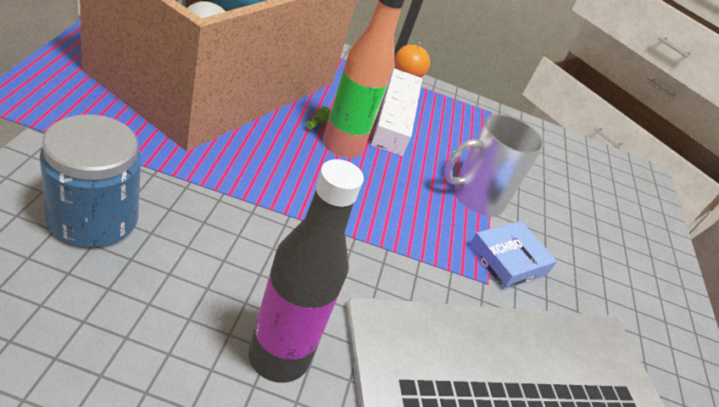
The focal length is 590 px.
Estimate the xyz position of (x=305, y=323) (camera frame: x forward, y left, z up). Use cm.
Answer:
(47.7, 4.4, -9.7)

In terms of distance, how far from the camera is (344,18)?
84.4 centimetres

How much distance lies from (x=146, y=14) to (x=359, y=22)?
6.874 feet

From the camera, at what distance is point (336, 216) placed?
417 mm

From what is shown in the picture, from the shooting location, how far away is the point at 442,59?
260.8cm

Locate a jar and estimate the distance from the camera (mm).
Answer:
[91,180], 528 mm

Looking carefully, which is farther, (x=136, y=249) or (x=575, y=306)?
(x=575, y=306)

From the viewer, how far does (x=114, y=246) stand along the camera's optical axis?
59.5 cm

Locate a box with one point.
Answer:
(512, 254)

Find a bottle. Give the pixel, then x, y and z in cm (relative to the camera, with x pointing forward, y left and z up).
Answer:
(363, 83), at (72.6, -0.5, 14.8)

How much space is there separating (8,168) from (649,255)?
827 millimetres

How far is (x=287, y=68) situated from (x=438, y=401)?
1.561 feet

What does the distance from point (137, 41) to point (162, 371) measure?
386 mm

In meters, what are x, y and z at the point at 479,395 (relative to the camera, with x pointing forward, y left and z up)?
(0.573, -0.117, -0.187)

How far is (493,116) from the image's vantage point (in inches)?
30.46

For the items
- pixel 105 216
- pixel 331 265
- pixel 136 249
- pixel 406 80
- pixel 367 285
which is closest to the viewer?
pixel 331 265

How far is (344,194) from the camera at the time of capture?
40.2 centimetres

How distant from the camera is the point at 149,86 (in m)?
0.709

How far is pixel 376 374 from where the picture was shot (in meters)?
0.559

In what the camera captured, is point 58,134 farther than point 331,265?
Yes

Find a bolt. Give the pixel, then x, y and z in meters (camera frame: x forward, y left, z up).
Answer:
(319, 117), at (0.826, 0.057, 0.121)
